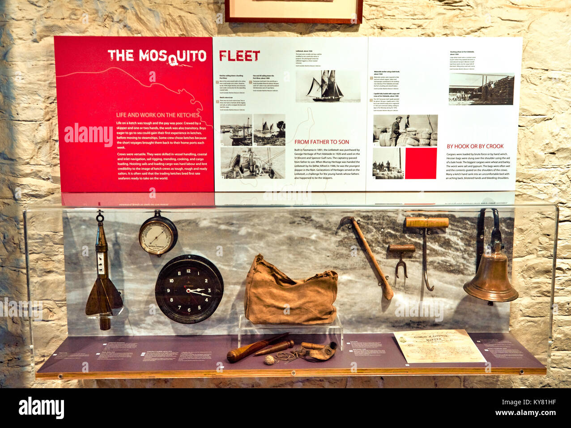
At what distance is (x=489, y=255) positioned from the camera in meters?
2.22

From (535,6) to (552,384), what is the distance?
7.26 ft

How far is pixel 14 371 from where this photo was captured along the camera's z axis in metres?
2.49

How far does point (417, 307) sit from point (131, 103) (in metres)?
1.93

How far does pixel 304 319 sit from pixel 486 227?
3.51 ft

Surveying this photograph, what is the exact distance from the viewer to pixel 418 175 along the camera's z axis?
2.40m

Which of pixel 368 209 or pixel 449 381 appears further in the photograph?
pixel 449 381

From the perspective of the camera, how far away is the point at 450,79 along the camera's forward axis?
235 cm

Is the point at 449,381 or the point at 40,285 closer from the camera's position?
the point at 40,285

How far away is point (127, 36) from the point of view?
7.54ft

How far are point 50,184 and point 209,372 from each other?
1.37 meters

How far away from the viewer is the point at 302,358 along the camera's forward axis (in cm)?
214

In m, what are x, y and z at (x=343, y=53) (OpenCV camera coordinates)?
(0.32, -0.88, 2.32)

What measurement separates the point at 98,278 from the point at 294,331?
107cm

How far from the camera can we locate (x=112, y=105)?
2332mm

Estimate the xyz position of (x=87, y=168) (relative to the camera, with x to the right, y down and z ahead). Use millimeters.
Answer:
(-1104, -251, 2356)

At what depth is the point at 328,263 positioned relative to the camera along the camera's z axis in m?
2.30

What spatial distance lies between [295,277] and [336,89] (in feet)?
3.48

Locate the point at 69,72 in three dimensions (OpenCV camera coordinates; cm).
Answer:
(-117, -77, 230)

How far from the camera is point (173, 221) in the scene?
2.18m
